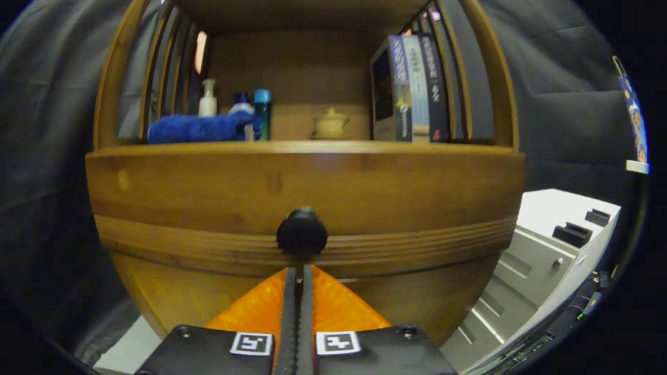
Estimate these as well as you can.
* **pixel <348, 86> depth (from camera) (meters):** 0.576
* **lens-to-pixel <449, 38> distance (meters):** 0.328
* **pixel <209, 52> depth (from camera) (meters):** 0.510
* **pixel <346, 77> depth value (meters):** 0.571
